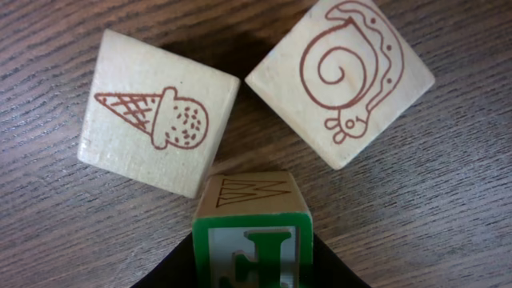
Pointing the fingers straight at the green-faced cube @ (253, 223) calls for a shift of 0.0 inches right and 1.0 inches up.
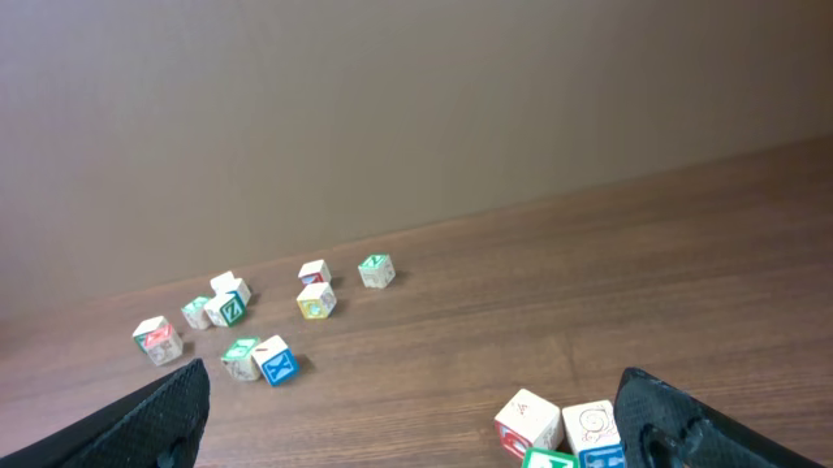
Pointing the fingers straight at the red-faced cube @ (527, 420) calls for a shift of 2.8 inches right and 5.6 inches down.
